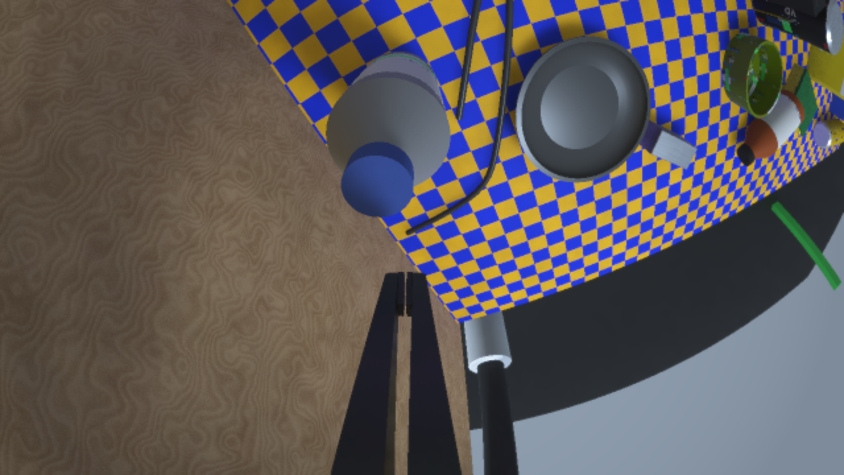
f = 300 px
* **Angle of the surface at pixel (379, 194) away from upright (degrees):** 90°
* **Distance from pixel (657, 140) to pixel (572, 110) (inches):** 4 in
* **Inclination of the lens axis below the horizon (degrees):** 48°
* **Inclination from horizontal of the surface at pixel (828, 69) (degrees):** 90°
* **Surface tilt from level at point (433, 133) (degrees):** 57°
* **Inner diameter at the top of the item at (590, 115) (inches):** 6 in
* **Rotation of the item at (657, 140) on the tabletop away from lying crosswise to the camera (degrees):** 9°
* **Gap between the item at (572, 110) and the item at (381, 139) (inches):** 3 in
